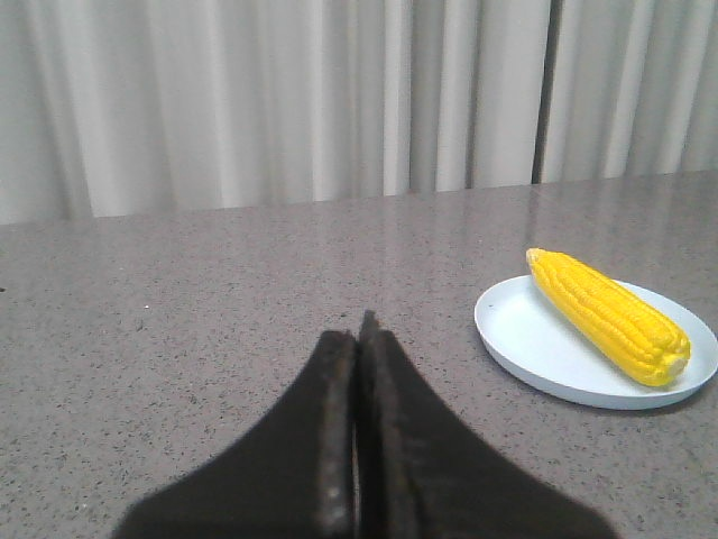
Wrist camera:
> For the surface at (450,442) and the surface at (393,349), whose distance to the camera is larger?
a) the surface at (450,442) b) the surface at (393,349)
b
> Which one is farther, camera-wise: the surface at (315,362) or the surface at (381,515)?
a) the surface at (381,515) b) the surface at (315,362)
b
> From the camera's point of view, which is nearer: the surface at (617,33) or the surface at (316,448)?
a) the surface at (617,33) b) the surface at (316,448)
b
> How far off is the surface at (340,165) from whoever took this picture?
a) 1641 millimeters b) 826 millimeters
b
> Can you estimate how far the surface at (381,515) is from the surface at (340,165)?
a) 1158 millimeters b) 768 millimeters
b
